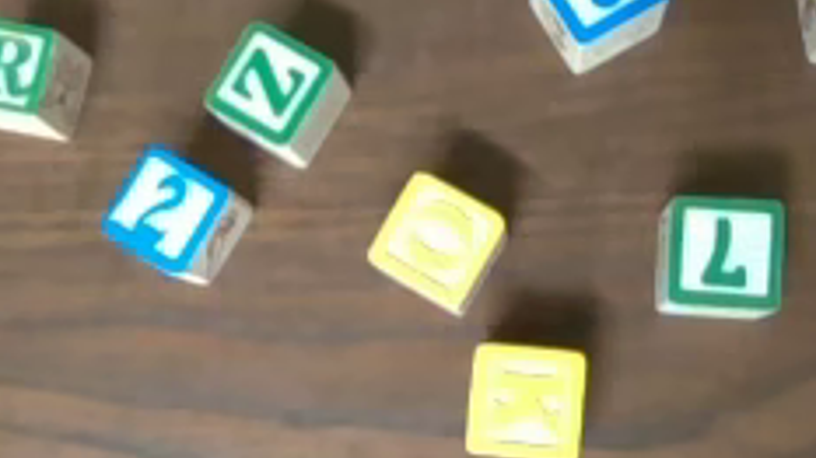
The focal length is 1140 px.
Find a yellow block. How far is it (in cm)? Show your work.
Position in the image: (527, 379)
Edge pixels: (470, 398), (581, 409)
Size in pixels = √((581 - 470)² + (409 - 398)²) = 112 px
Physical size ≈ 3.0 cm
Depth = focal length · physical size / size in pixels = 1140 · 3.0 / 112 = 30.5 cm
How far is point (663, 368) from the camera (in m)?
0.335
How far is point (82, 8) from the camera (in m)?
0.378
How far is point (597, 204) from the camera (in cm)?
34.4
